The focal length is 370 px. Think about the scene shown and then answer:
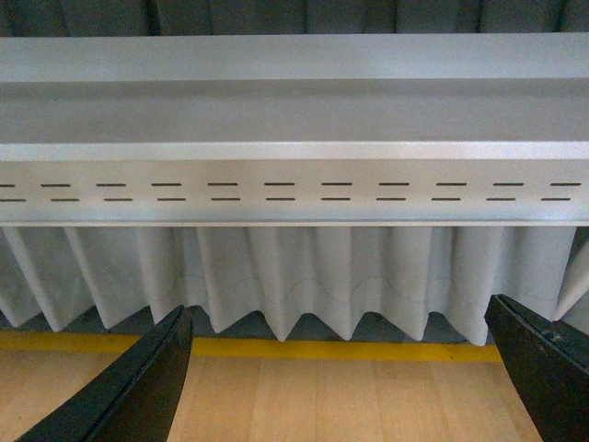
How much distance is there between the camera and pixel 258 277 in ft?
2.570

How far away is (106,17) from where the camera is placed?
522 mm

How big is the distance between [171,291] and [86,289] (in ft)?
0.643

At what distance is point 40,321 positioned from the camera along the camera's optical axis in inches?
31.29

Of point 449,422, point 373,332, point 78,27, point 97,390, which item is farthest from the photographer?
point 373,332

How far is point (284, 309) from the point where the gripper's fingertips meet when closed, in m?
0.647

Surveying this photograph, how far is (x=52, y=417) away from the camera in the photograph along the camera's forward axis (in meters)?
0.065

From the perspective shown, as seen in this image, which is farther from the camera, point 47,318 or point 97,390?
point 47,318

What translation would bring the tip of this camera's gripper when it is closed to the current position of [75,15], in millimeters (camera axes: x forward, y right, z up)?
(413, -319, 320)

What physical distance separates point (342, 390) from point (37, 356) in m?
0.629

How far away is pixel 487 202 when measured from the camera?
567 millimetres

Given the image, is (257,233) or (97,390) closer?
(97,390)

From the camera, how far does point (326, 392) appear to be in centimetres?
70.4

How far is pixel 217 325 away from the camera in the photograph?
0.719 meters

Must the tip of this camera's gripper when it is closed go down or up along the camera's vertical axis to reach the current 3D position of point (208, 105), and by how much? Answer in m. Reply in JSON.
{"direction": "up", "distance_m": 0.180}

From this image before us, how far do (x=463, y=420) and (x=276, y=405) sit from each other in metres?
0.342

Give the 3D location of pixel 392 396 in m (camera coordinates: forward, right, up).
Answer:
(0.696, 0.187, -0.327)

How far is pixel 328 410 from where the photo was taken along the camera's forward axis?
680 millimetres

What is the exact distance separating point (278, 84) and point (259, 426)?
1.914ft

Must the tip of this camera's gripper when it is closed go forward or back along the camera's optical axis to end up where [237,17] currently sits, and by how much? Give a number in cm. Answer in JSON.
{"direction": "forward", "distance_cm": 40.8}

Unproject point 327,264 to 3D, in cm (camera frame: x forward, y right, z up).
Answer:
(72.6, 6.4, -7.8)

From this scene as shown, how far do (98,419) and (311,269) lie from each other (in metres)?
0.710

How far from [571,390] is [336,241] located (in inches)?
24.55

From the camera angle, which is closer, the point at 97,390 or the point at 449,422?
the point at 97,390

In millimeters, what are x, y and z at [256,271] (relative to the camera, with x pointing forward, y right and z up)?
(782, -82, -97)

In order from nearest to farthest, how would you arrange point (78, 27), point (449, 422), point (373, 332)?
point (78, 27), point (449, 422), point (373, 332)

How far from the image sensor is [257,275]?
2.573 ft
